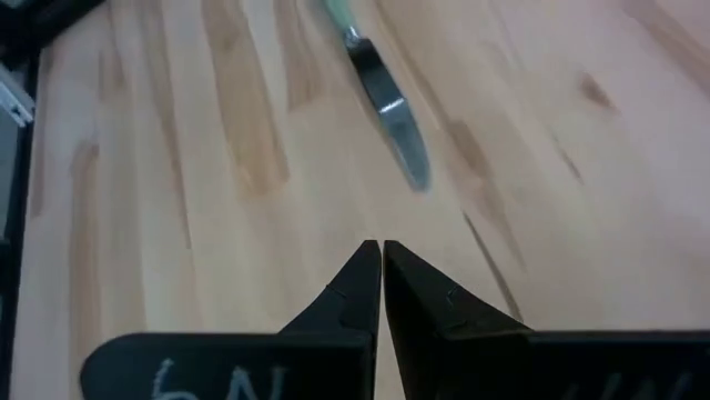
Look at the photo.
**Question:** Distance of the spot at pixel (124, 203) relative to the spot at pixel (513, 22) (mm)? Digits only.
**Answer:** 308

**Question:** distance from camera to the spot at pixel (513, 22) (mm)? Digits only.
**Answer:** 210

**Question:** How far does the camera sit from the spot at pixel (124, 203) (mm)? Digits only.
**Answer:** 291

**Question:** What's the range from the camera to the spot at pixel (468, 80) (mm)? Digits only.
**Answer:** 210

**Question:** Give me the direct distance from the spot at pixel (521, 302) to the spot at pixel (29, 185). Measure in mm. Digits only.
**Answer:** 441

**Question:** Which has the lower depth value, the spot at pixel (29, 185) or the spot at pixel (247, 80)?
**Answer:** spot at pixel (247, 80)

